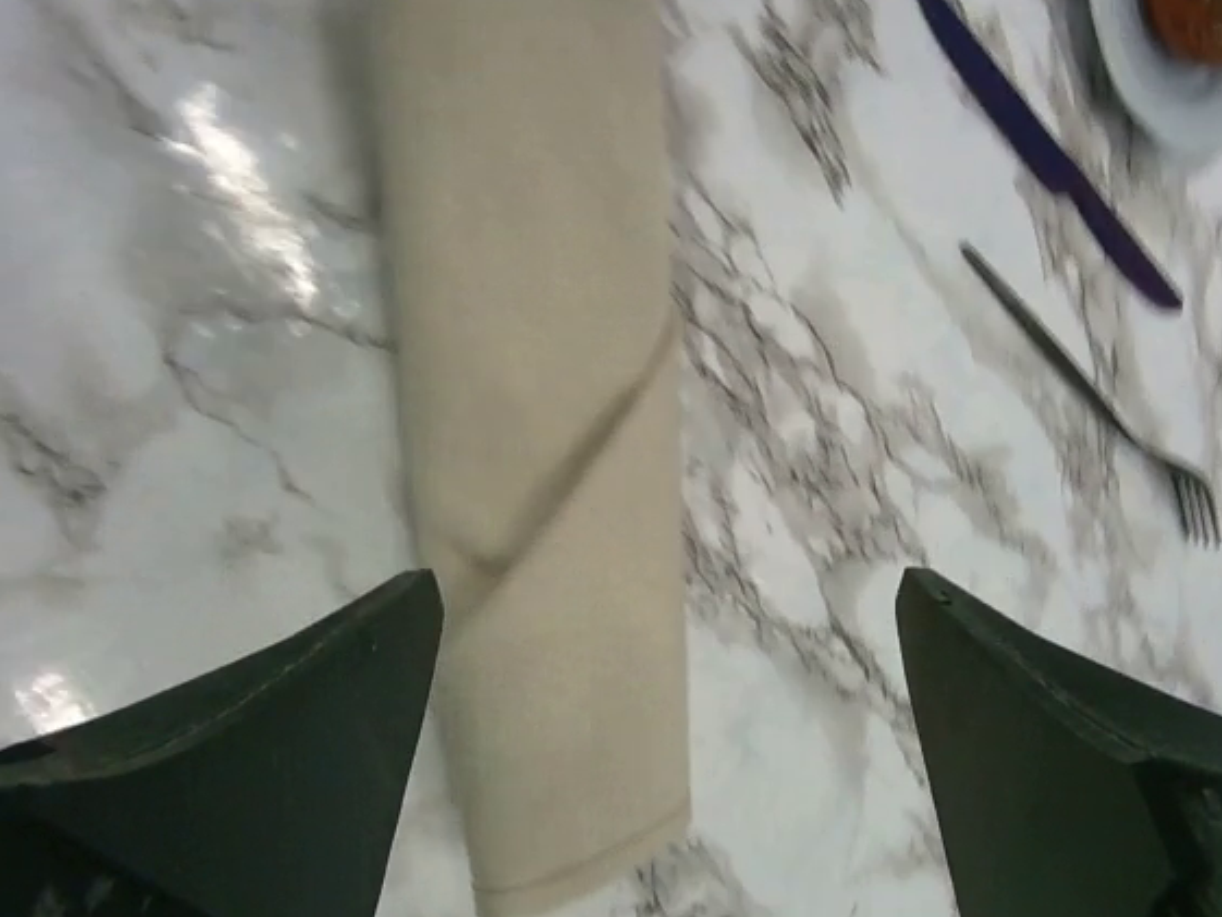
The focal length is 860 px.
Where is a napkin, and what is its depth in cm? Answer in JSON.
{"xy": [517, 57], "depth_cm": 22.7}
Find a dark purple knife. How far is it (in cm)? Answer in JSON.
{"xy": [1055, 168], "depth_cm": 38.4}
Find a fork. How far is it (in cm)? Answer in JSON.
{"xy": [1190, 488], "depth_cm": 45.0}
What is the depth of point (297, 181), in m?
0.237
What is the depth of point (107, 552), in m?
0.220
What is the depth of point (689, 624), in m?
0.306
